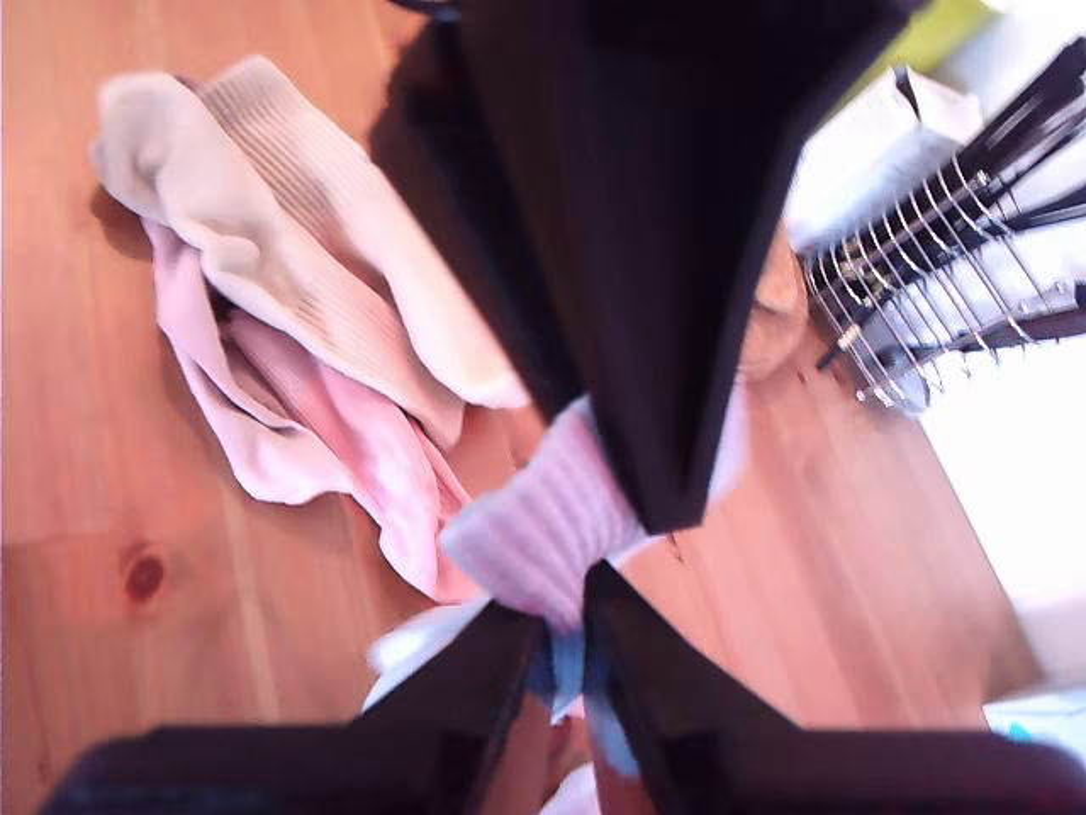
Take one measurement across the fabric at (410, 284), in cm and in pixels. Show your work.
Physical span ≈ 21.0 cm
Edges: (231, 68), (512, 406)
Span in the image = sqrt((512 - 231)^2 + (406 - 68)^2) = 440 px
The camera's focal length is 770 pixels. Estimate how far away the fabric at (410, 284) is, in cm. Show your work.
Distance = focal length * physical span / span in the image = 770 * 21.0 / 440 = 36.8 cm
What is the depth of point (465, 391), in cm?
35.7
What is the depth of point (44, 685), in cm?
25.8
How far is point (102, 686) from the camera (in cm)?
26.7
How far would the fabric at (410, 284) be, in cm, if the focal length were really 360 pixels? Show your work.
Distance = focal length * physical span / span in the image = 360 * 21.0 / 440 = 17.2 cm
